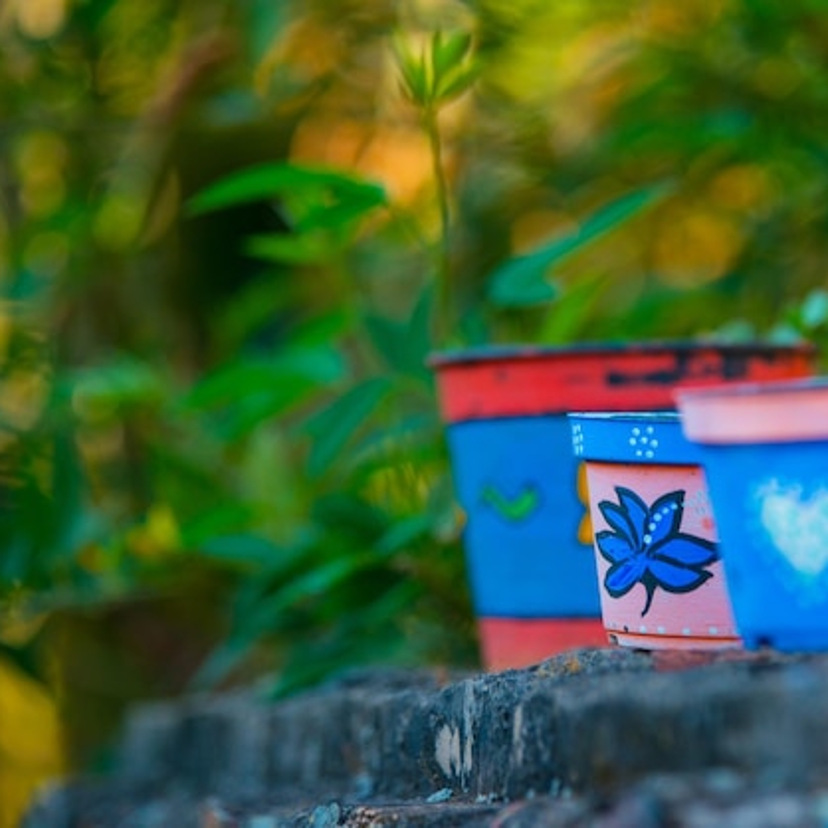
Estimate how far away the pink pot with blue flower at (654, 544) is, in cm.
231.7
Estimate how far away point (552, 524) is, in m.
2.545
